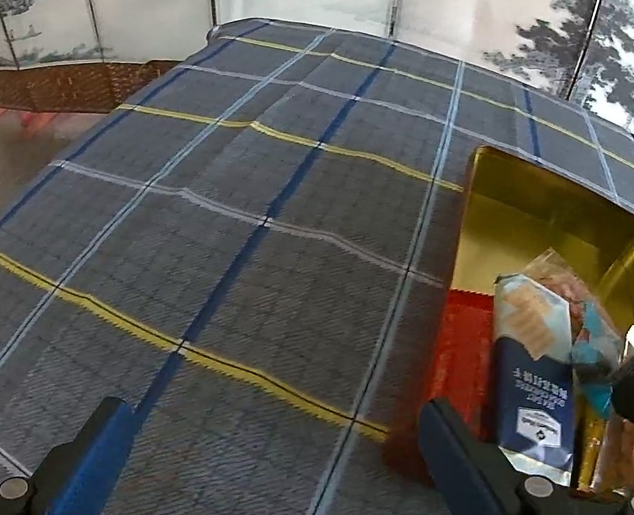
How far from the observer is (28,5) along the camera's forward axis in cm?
105.3

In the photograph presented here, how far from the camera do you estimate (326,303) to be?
24.3 cm

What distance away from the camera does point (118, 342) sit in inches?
8.36

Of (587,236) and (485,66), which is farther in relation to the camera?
(485,66)

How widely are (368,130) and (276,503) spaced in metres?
0.322

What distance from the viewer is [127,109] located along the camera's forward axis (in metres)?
0.387

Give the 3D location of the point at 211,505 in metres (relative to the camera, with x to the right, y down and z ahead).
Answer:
(-0.046, 0.113, 0.159)

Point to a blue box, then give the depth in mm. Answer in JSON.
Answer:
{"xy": [536, 397], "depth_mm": 168}

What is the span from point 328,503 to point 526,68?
1.085 meters

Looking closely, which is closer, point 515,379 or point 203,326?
point 515,379

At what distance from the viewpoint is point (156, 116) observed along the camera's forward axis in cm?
37.6

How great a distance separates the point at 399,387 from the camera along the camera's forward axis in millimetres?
212

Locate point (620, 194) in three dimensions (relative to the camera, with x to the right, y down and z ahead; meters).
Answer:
(0.347, -0.078, 0.374)

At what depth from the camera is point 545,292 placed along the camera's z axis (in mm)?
213

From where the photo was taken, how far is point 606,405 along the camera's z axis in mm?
171

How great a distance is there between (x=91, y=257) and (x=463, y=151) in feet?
1.099

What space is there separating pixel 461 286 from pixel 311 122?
0.212 metres
